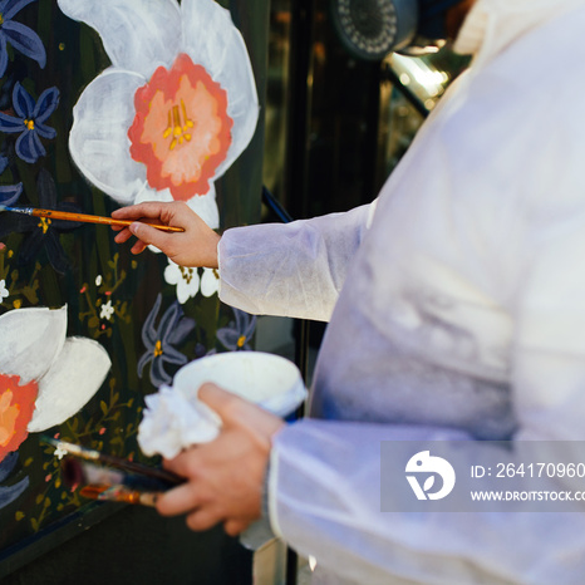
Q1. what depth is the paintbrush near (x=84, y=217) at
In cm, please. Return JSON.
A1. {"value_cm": 108.8}

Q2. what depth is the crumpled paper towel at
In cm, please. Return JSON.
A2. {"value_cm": 75.0}

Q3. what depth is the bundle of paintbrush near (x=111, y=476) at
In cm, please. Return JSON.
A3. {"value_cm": 77.0}

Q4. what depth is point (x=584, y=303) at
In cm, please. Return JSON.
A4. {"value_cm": 69.5}

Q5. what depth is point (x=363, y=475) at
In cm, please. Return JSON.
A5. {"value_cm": 74.9}

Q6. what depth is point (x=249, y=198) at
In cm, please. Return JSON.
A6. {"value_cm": 153.5}

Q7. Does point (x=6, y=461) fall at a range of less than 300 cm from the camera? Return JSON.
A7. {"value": true}

